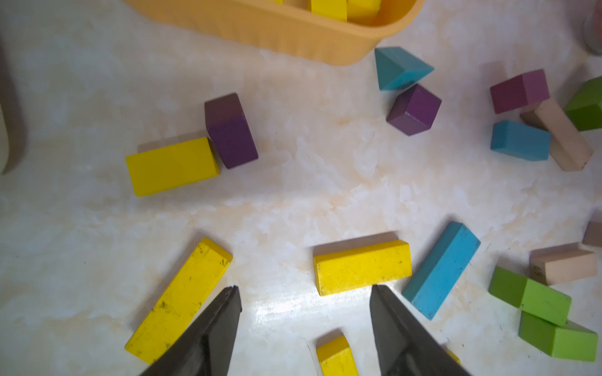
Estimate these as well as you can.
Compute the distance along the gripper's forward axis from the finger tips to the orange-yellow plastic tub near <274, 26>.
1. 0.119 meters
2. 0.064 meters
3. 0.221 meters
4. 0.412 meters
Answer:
1. 0.119 meters
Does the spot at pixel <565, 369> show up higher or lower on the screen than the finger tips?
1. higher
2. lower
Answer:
2. lower
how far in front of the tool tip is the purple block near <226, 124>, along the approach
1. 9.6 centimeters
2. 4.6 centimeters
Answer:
1. 9.6 centimeters
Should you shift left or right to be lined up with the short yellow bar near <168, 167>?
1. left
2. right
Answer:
1. left
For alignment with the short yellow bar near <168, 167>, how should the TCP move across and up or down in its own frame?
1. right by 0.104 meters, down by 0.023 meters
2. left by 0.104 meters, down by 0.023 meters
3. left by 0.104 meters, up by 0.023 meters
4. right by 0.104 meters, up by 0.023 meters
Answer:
3. left by 0.104 meters, up by 0.023 meters
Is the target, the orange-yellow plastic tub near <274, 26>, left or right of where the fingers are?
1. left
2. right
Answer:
1. left
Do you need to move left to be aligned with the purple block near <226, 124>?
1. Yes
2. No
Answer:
1. Yes
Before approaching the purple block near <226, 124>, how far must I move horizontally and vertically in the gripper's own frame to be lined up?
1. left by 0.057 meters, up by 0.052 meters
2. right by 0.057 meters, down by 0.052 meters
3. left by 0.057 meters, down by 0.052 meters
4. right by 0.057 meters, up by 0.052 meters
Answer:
1. left by 0.057 meters, up by 0.052 meters
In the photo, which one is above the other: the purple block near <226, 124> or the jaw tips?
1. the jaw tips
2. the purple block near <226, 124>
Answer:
2. the purple block near <226, 124>
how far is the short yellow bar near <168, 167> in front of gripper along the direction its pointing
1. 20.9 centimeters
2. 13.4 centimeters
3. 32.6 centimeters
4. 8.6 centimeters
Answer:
4. 8.6 centimeters
